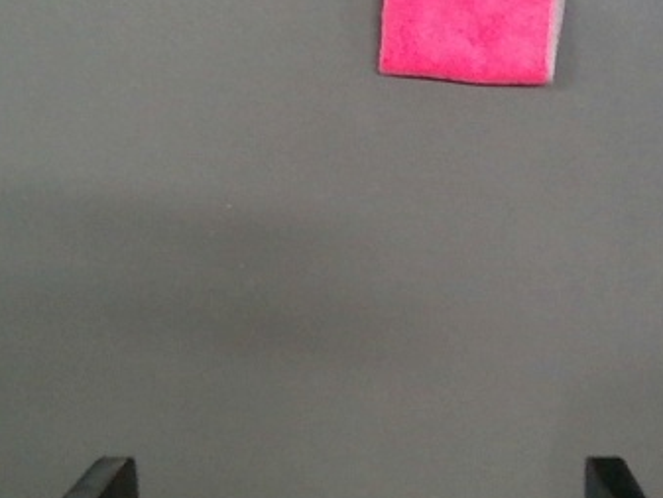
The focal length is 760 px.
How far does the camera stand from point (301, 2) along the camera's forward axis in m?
0.534

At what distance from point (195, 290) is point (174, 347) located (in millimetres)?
53

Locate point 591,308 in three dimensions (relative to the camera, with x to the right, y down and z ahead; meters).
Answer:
(0.193, 0.044, 0.552)

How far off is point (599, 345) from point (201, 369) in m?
0.311

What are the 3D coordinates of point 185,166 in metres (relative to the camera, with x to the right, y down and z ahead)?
(-0.108, -0.063, 0.582)

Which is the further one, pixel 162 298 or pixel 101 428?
pixel 101 428

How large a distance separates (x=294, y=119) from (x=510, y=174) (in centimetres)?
16.2

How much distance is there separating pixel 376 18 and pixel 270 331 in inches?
9.88

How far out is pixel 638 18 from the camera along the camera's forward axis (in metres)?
0.493

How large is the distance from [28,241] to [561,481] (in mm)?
461

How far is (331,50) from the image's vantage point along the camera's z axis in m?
0.538

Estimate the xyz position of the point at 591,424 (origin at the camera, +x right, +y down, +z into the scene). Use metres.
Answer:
(0.200, 0.134, 0.575)

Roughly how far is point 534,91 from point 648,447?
0.287m

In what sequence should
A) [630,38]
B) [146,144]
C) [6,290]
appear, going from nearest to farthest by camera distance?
1. [630,38]
2. [146,144]
3. [6,290]

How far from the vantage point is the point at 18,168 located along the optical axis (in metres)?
0.608

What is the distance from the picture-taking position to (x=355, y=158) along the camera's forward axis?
1.824 feet

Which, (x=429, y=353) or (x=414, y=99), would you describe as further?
(x=429, y=353)

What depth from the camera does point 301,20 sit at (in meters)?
0.537

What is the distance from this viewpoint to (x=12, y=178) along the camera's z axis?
0.611 m

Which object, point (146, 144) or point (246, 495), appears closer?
point (146, 144)

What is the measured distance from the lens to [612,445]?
57.6 centimetres

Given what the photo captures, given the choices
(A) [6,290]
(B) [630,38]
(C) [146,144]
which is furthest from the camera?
(A) [6,290]

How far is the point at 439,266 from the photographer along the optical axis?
1.855 ft
